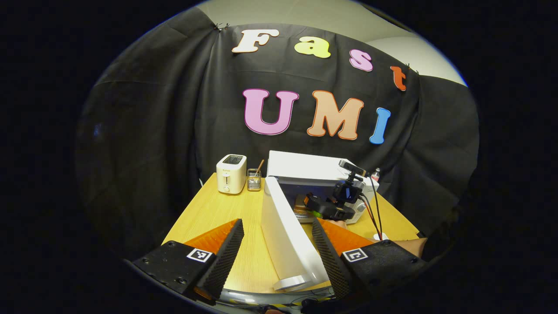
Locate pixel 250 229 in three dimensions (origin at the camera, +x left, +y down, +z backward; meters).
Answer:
(0.101, 0.275, -0.426)

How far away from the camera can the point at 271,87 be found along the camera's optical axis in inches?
26.15

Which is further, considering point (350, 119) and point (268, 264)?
point (350, 119)

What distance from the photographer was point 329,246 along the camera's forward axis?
8.5 cm

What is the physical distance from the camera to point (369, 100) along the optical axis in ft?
2.236

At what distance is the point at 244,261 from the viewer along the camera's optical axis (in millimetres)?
291

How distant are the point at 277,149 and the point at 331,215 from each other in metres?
0.563

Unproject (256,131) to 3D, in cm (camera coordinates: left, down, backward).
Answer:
(12.5, -18.9, -76.1)

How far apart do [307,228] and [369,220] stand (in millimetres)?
316

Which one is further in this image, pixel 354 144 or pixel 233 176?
pixel 354 144

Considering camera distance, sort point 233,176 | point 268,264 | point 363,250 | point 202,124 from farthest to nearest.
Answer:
point 202,124, point 233,176, point 268,264, point 363,250

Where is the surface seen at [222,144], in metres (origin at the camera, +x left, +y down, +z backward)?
(0.340, -0.111, -0.775)

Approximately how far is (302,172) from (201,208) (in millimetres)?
432

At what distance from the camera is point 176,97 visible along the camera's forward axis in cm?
47.7

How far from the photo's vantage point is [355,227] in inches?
17.90

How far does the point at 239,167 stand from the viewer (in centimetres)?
58.1

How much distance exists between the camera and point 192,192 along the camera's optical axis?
77.1cm

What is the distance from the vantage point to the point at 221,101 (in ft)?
2.223

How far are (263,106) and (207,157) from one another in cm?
48.3

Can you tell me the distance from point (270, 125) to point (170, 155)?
22.70 inches

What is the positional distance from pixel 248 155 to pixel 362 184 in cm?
63.4

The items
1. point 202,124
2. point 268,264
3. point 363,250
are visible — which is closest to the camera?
point 363,250

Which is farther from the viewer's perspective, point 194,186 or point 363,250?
point 194,186
